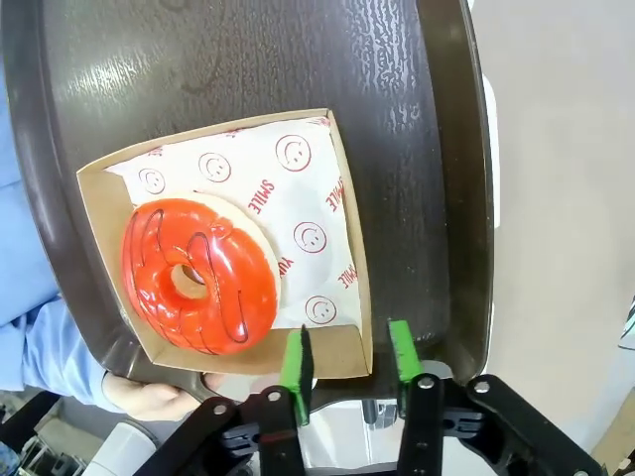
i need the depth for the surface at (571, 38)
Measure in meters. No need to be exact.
~0.28 m.

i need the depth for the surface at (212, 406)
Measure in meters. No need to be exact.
~0.10 m.

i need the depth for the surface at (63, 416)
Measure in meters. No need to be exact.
~2.98 m.

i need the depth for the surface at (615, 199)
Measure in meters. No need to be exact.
~0.34 m.

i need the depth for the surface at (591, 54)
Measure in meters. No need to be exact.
~0.28 m.

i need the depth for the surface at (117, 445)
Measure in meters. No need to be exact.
~2.20 m.

